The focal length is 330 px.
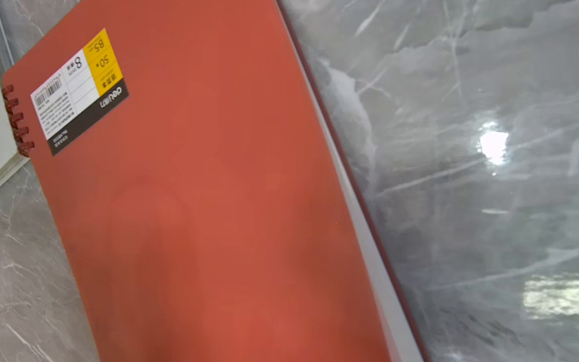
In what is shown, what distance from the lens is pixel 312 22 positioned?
146 millimetres

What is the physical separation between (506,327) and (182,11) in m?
0.19

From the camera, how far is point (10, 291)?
0.26 meters

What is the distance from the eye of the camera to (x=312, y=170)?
0.14 meters

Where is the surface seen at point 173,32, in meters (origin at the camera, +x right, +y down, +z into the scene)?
(-0.058, -0.069, 0.172)

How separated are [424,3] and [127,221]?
176mm

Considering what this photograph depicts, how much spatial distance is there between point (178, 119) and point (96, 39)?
0.08m

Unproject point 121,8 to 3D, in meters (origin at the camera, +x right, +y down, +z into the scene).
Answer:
(-0.091, -0.087, 0.188)

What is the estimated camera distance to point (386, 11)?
5.19 inches

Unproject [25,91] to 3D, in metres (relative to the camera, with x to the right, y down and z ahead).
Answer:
(-0.174, -0.054, 0.228)

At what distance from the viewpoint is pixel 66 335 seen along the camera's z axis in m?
0.23

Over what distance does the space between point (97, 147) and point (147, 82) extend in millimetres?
51

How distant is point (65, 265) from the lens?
0.23 metres

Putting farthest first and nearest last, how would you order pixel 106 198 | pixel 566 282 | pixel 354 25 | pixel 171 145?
pixel 106 198 > pixel 171 145 > pixel 354 25 > pixel 566 282

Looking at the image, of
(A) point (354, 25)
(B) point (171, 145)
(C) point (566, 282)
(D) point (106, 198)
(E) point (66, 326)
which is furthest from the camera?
(E) point (66, 326)

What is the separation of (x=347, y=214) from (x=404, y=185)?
2.5 centimetres

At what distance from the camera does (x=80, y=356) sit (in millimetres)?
221

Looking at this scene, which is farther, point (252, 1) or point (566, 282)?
point (252, 1)

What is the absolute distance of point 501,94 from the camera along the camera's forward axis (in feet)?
0.38

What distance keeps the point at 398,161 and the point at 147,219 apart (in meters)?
0.13

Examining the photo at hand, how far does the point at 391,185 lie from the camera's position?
0.430ft

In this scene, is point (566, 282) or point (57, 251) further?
point (57, 251)

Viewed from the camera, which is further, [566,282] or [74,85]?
[74,85]
